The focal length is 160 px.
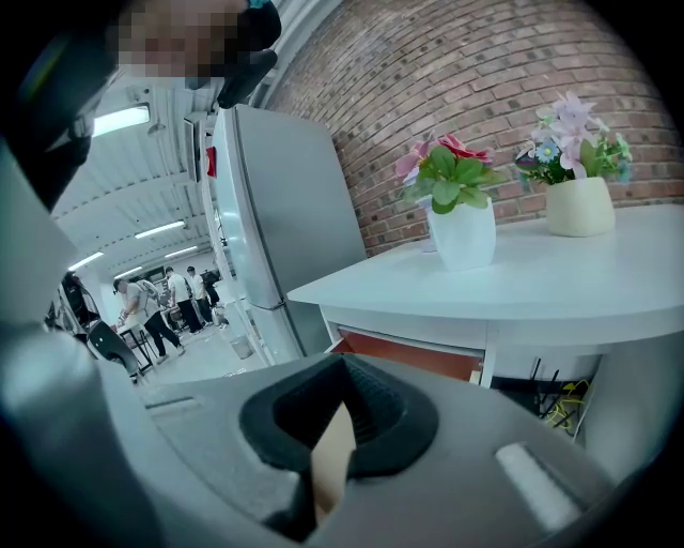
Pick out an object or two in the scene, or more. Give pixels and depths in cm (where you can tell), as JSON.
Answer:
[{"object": "grey fridge", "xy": [279, 215], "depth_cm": 53.1}, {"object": "desktop", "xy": [556, 290]}]

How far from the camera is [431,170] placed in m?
0.123

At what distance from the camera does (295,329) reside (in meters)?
0.539

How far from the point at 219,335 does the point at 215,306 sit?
981 millimetres

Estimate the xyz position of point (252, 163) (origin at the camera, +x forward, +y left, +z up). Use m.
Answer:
(0.461, 0.317, 0.394)

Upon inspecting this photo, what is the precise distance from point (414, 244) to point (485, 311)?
1.754ft

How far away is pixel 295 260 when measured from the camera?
56.3 cm

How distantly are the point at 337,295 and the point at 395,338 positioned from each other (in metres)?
0.120

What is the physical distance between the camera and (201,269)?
13.727 ft

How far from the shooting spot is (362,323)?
0.927ft

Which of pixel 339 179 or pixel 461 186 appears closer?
pixel 461 186

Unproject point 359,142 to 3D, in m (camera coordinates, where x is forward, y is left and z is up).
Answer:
(0.699, -0.088, 0.682)

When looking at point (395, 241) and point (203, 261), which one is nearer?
point (395, 241)

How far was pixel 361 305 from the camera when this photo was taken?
17.2 centimetres

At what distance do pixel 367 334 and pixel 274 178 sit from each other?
0.599 metres

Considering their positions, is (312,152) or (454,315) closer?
(454,315)

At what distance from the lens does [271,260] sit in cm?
50.6

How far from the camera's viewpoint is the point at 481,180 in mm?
96
